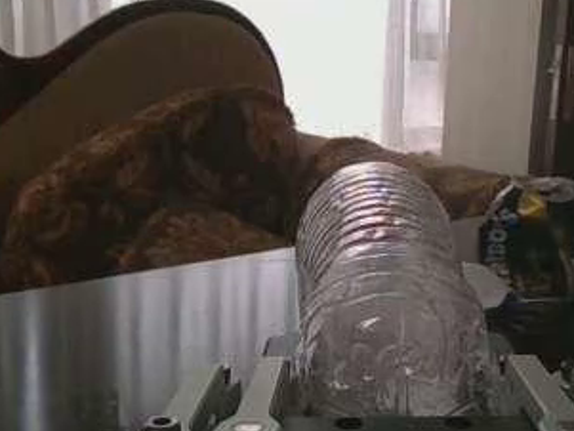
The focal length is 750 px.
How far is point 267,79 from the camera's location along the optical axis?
6.627ft

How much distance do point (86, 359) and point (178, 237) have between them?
1089mm

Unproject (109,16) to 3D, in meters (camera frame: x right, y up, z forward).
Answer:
(-0.427, 0.482, 1.824)

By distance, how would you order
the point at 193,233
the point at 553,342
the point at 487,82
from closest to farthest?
the point at 553,342, the point at 193,233, the point at 487,82

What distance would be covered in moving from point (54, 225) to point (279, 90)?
0.760m

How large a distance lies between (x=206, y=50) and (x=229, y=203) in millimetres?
440

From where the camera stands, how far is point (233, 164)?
5.704ft

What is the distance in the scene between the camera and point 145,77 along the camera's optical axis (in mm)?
1829

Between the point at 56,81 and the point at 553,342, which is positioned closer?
the point at 553,342

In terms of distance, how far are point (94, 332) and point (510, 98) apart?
2.113 meters

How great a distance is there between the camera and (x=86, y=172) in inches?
63.35

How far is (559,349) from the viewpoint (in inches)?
21.29

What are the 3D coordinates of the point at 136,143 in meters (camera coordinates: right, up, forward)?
(-0.327, 0.158, 1.660)

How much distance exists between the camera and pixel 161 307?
569 millimetres

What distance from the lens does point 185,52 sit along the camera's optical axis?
188.1cm

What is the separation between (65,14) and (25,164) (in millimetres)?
835

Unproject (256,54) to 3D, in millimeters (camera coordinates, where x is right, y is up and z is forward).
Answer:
(-82, 433, 2007)

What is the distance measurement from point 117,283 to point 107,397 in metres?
0.188

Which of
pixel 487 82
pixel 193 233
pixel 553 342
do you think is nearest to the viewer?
pixel 553 342

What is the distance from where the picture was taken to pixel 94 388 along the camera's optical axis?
17.66 inches

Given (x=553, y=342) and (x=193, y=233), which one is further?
(x=193, y=233)

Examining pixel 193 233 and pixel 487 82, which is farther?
pixel 487 82

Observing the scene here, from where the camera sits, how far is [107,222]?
1.588 metres
